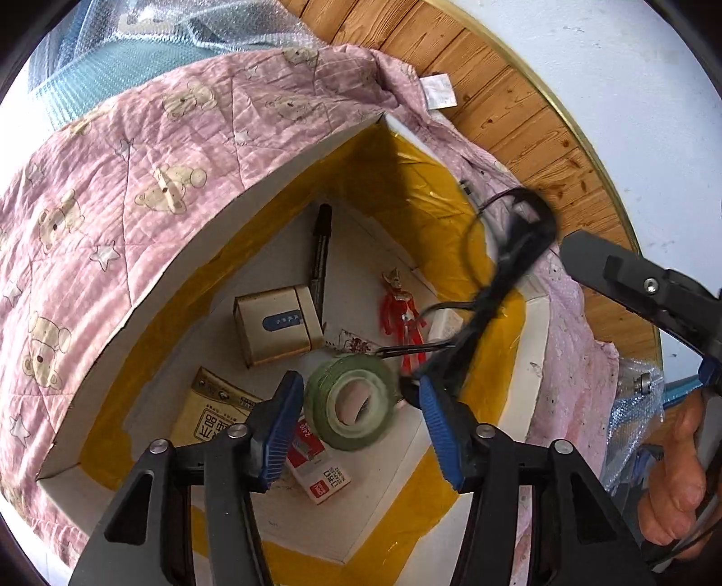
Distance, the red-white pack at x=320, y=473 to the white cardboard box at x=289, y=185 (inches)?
roughly 8.1 in
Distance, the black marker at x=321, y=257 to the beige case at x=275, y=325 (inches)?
roughly 3.6 in
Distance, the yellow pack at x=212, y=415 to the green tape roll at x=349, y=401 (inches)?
roughly 4.0 in
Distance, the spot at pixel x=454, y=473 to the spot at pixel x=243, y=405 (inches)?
roughly 5.8 in
